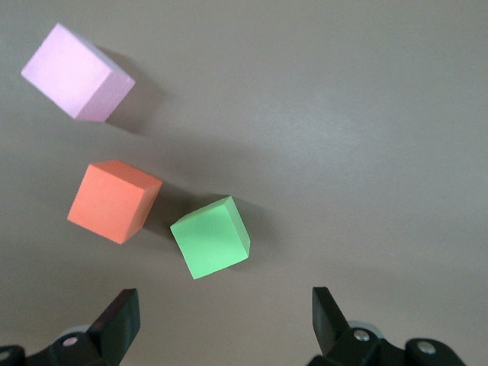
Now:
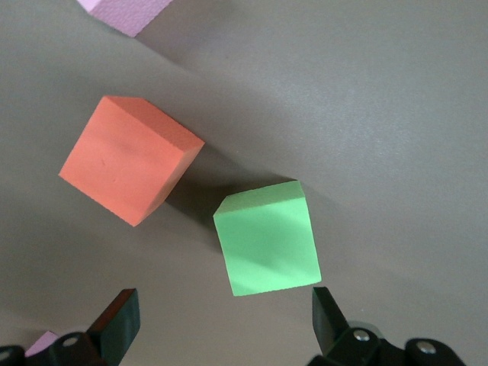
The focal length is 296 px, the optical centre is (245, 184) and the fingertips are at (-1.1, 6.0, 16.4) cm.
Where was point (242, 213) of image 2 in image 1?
[188, 221]
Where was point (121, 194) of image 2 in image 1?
[109, 223]
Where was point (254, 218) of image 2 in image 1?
[196, 223]
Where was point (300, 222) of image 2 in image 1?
[226, 219]
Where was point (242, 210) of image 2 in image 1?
[188, 220]
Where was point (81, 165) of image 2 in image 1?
[81, 209]
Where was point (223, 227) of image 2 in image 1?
[177, 233]
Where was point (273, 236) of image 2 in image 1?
[210, 233]
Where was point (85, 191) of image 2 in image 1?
[85, 226]
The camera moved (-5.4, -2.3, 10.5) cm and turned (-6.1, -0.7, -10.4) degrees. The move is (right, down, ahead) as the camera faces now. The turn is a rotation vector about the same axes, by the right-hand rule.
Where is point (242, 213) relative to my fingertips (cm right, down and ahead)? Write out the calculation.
Match in image 1: (188, 221)
Lens distortion: small
Corrected for the turn = (188, 221) rotated by (6.1, 0.7, 10.4) degrees = (189, 179)
Shift in x = 189 - 242 = -53 px
Pixels from centre = 189 - 245 = -56 px
Depth = (focal length × move right - pixels from centre × move ahead) / shift = (296 × (-5.4) - (-56) × 10.5) / (-53) = (-1598.4 - (-588)) / (-53) = -1010.4 / (-53) = 19.1 cm
Right of the camera = (x - centre x) × depth / focal length = (242 - 245) × 19.1 / 296 = -0.2 cm
Down from the camera = (y - centre y) × depth / focal length = (213 - 184) × 19.1 / 296 = 1.9 cm
Offset = (right, down, depth) - fingertips = (-0.2, 1.9, 19.1) - (-1.1, 6.0, 16.4) = (0.9, -4.1, 2.7) cm
Is that point where the fingertips would close? no
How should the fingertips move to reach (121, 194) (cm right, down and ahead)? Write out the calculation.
Match in image 1: (109, 223)
Lens distortion: small
Corrected for the turn = (109, 223) rotated by (6.1, 0.7, 10.4) degrees = (112, 167)
Shift in y = 167 - 194 = -27 px
Pixels from centre = 167 - 184 = -17 px
Depth = (focal length × move down - pixels from centre × move ahead) / shift = (296 × (-2.3) - (-17) × 10.5) / (-27) = (-680.8 - (-178.5)) / (-27) = -502.3 / (-27) = 18.6 cm
Right of the camera = (x - centre x) × depth / focal length = (121 - 245) × 18.6 / 296 = -7.8 cm
Down from the camera = (y - centre y) × depth / focal length = (194 - 184) × 18.6 / 296 = 0.6 cm
Offset = (right, down, depth) - fingertips = (-7.8, 0.6, 18.6) - (-1.1, 6.0, 16.4) = (-6.7, -5.4, 2.2) cm
Is that point where the fingertips would close? no
